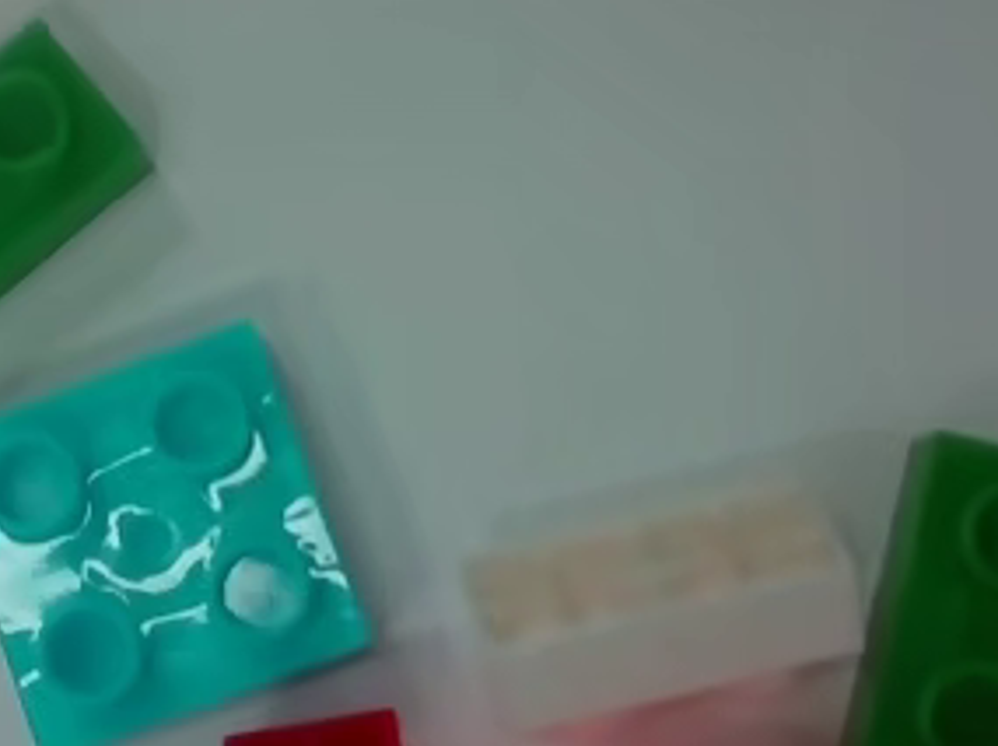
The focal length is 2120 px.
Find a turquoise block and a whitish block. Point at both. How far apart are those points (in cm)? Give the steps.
Turquoise block: pixel (145, 523), depth ≈ 18.7 cm
Whitish block: pixel (611, 614), depth ≈ 18.1 cm
Offset in the image plane ≈ 4.1 cm
Depth offset = 18.7 − 18.1 = 0.6 cm
Distance = √(offset in the image plane² + depth offset²) = √(4.1² + 0.6²) = 4.1 cm
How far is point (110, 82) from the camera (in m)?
0.203
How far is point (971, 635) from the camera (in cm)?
18.3
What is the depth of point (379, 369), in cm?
19.7
